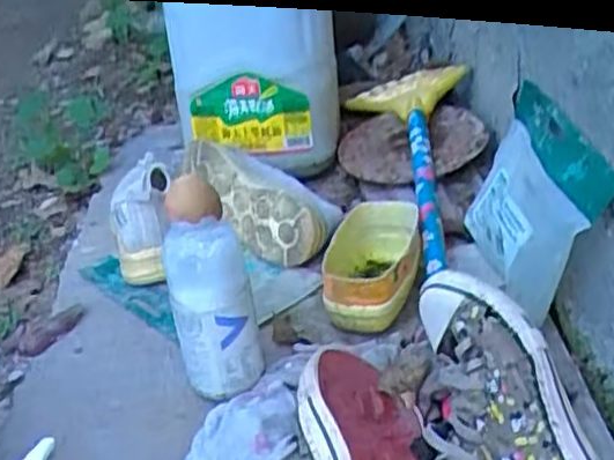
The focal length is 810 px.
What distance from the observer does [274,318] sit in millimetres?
791

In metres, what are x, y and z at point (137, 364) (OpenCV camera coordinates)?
(-0.157, 0.124, 0.747)

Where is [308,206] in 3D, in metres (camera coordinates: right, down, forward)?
(0.001, -0.025, 0.849)

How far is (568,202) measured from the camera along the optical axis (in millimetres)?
653

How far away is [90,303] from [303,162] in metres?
0.326

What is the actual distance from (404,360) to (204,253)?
0.186 m

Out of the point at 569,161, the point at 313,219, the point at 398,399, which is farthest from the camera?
the point at 313,219

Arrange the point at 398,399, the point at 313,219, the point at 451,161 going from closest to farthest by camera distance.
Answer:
the point at 398,399, the point at 313,219, the point at 451,161

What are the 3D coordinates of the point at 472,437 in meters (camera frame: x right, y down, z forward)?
(0.114, 0.143, 0.553)

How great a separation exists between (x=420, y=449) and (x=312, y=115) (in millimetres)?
516

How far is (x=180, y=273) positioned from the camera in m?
0.658

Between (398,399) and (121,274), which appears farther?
(121,274)

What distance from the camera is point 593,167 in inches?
25.45

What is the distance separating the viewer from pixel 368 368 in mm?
662

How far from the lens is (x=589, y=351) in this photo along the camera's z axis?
71.3cm

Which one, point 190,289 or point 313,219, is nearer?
point 190,289

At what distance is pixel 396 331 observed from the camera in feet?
2.442

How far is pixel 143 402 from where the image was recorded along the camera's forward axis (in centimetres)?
70.7

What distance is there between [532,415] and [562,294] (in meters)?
0.269

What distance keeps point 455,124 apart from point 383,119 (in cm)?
9.4

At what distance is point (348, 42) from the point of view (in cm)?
156.2

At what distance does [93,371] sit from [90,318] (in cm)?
7.4

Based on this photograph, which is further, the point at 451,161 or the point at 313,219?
the point at 451,161
